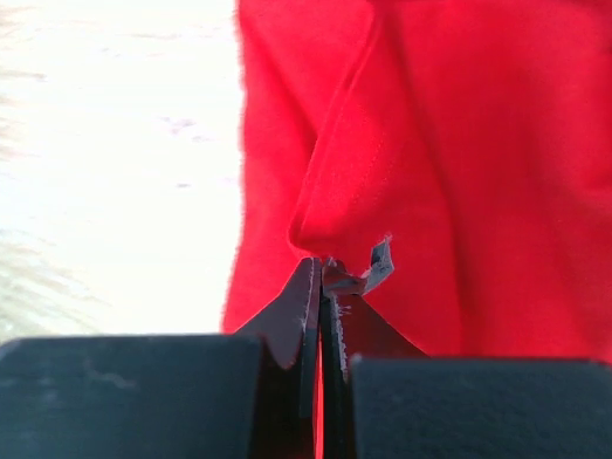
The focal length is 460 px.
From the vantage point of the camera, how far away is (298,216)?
16.5 centimetres

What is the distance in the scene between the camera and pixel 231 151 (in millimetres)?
201

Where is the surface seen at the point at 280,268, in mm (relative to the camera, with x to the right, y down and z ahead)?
(-10, 16, 185)

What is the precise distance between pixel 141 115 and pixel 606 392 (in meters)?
0.226

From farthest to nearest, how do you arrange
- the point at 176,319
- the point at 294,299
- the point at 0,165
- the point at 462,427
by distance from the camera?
the point at 0,165 > the point at 176,319 > the point at 294,299 > the point at 462,427

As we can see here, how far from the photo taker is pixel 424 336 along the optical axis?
159 mm

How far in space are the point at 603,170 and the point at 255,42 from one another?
0.405 ft

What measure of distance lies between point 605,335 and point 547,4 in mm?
99

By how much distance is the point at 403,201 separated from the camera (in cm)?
15.8

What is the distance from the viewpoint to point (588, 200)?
0.424 feet

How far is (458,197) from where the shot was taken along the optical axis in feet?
0.503

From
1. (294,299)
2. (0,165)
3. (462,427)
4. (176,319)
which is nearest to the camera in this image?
(462,427)

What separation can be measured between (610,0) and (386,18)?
2.53 inches

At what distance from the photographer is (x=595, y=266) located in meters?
0.133

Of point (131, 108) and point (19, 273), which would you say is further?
point (19, 273)

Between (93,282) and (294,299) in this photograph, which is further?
(93,282)

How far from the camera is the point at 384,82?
154mm

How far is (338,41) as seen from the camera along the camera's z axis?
156mm

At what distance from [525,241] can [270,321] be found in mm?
94

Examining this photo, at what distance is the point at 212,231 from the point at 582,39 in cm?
16.3

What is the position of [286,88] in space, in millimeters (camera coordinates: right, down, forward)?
(-7, -52, 168)

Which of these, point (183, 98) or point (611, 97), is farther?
point (183, 98)

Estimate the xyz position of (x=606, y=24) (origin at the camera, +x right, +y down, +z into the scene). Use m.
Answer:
(0.082, -0.056, 0.118)
